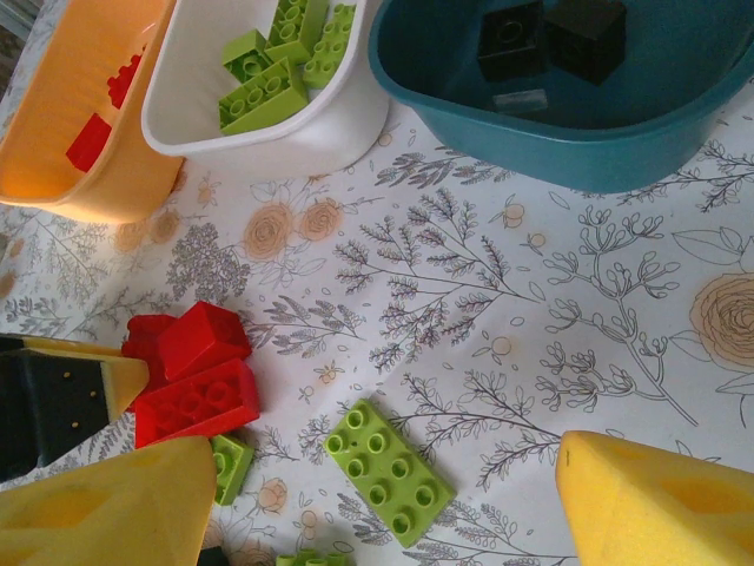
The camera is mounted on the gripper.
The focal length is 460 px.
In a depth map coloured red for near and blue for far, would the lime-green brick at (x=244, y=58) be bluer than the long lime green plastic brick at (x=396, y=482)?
Yes
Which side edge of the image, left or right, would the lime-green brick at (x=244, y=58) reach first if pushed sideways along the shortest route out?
Left
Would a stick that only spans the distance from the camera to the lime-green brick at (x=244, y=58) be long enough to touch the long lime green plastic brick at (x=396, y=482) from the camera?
Yes
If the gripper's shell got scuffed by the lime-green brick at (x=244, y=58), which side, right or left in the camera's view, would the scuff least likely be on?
Right
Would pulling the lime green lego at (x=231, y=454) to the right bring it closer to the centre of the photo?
Yes
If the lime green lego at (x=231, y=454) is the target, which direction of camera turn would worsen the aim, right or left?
Right
